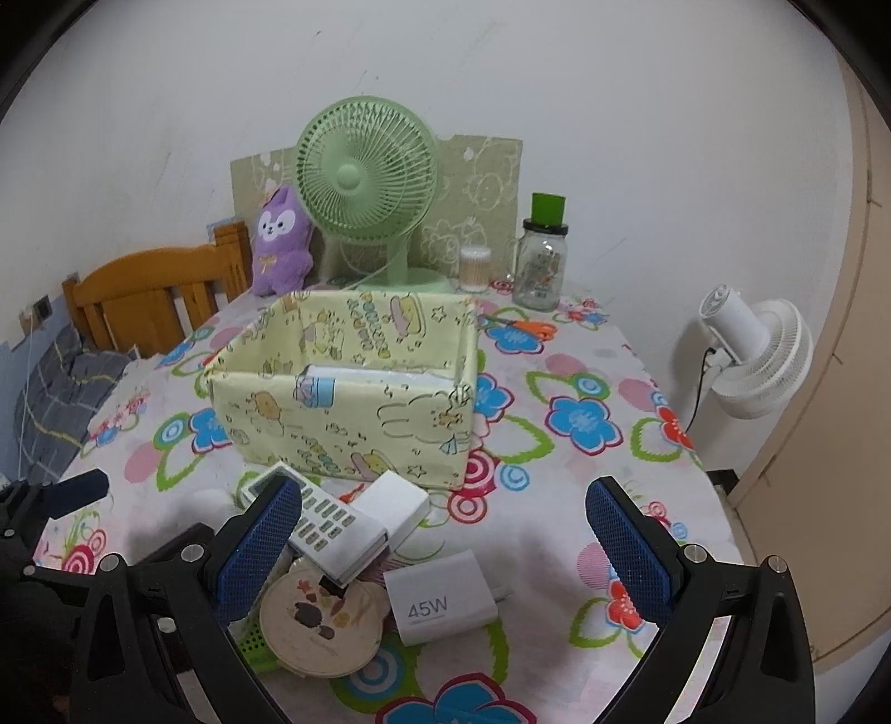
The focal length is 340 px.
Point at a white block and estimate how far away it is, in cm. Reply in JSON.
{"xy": [399, 504], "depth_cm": 21.6}
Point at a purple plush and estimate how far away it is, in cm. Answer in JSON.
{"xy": [280, 239], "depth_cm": 52.7}
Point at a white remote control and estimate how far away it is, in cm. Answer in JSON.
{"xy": [317, 518], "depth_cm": 19.2}
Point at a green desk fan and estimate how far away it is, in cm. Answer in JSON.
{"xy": [365, 178], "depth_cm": 36.0}
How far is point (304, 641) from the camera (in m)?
0.138
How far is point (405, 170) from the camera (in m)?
0.355
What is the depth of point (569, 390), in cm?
35.7
